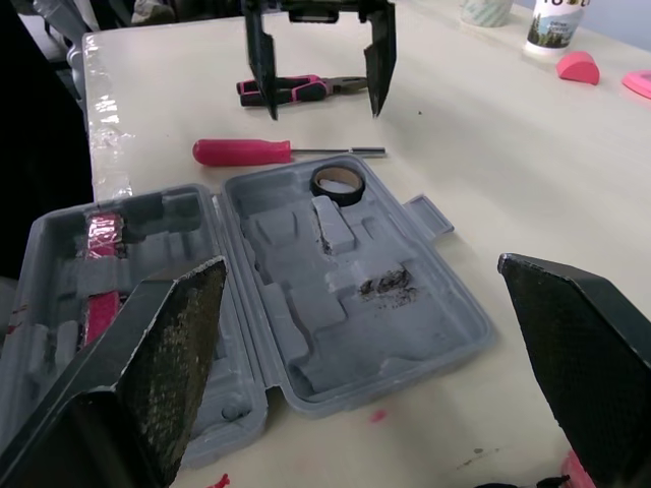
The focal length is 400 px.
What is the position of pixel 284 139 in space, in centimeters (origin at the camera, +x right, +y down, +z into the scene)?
(-4.3, -10.7, 39.9)

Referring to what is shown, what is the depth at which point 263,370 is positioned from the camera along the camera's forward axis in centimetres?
20.8

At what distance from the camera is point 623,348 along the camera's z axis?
0.061 m

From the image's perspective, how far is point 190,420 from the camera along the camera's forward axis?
0.248 feet

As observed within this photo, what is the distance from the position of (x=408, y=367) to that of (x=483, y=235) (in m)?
0.140

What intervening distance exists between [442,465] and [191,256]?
0.659 ft

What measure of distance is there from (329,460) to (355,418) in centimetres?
2.3

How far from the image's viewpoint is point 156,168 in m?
0.363

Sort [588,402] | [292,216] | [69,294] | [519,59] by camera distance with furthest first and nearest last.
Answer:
[519,59]
[292,216]
[69,294]
[588,402]

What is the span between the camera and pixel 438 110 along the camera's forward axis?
451 millimetres

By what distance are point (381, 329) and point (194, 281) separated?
0.177 meters

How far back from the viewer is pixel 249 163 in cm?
35.7

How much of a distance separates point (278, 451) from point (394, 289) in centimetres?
12.0

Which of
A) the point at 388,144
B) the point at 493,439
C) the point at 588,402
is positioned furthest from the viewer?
the point at 388,144

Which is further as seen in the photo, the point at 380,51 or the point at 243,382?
the point at 380,51

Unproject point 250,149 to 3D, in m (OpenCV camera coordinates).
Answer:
(-0.068, -0.086, 0.353)

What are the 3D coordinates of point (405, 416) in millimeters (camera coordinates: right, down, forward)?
(40, 87, 205)

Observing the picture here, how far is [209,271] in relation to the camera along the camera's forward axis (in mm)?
88

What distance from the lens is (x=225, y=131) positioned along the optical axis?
41.1cm

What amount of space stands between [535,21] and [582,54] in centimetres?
9.8

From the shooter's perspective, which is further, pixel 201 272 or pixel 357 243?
pixel 357 243

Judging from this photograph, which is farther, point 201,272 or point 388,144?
point 388,144

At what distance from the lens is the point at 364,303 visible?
25.4 centimetres
